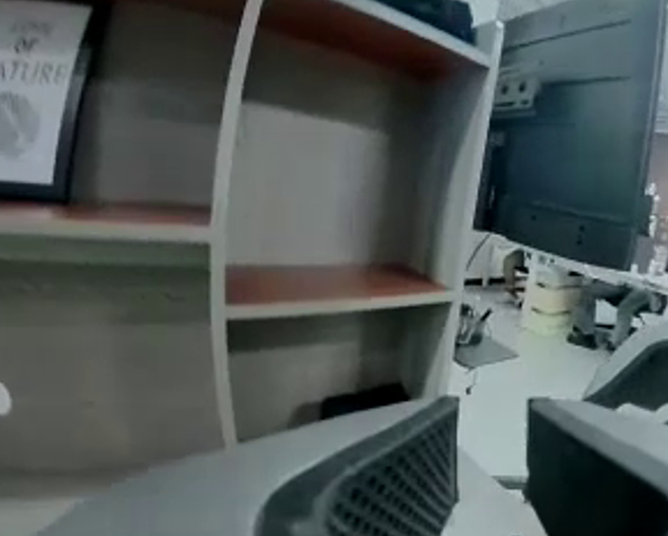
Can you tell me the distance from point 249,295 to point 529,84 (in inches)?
31.30

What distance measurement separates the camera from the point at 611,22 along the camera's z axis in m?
0.509

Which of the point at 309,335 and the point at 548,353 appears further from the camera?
the point at 548,353

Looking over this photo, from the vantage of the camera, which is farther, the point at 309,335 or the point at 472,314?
the point at 472,314

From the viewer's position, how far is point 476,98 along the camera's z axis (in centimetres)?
35.4

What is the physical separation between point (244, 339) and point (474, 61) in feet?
1.431

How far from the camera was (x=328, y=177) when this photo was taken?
0.444 meters

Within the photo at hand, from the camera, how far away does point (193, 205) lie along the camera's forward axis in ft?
1.311

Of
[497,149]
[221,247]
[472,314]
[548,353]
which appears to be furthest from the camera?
[548,353]

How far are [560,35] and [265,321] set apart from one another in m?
0.942

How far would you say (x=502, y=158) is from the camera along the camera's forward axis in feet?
2.923

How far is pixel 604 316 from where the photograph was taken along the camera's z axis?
2.308m

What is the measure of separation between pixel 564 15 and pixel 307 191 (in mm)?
851

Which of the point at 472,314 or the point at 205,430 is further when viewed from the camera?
the point at 472,314

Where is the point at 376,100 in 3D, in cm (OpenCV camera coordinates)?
(4.4, -21.5, 43.0)

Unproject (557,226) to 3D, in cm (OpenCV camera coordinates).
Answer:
(52.1, -9.6, 70.7)

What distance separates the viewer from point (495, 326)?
9.102 ft

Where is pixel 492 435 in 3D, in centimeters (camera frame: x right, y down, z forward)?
(74.3, 88.9, 159.7)

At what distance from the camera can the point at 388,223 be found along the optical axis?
485 millimetres

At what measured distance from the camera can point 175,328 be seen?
443mm

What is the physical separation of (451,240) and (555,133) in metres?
0.577

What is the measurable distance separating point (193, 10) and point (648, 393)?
1.843 ft

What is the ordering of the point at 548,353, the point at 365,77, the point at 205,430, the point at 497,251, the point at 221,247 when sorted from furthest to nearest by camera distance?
the point at 497,251
the point at 548,353
the point at 205,430
the point at 365,77
the point at 221,247
